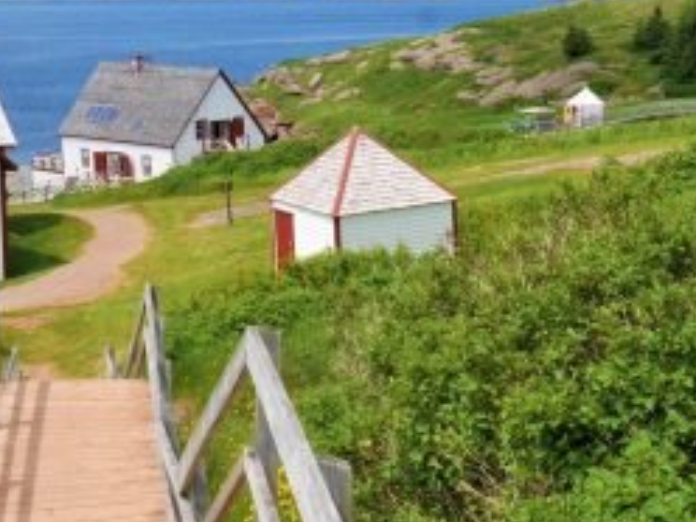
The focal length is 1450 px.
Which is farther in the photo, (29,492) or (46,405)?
(46,405)

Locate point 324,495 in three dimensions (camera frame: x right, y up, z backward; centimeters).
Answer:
(-7, -73, -456)

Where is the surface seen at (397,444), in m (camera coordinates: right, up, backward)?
(0.37, -1.37, -10.80)

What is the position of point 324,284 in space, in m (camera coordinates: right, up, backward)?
(-0.42, -0.42, -25.52)

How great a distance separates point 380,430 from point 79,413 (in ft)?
15.5

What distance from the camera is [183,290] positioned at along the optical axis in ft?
113

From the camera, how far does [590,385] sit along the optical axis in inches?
395

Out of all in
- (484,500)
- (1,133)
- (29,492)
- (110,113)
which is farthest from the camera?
(110,113)

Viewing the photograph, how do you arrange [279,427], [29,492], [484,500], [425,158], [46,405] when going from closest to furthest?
[279,427] → [484,500] → [29,492] → [46,405] → [425,158]

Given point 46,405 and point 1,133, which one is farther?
point 1,133

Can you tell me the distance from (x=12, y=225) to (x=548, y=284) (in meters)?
38.8

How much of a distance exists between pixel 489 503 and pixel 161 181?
51.7m

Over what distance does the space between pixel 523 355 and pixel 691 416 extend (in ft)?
6.64

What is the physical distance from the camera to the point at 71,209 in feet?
184

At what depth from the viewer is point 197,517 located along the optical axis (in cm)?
925

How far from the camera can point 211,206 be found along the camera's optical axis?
52.5m

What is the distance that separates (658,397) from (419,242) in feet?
72.9

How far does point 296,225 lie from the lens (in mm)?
32566

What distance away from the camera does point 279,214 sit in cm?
3350

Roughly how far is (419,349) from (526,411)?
9.64 feet

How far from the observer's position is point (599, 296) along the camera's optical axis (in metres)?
12.7

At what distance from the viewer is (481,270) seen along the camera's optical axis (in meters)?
16.4

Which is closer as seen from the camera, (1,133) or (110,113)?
(1,133)
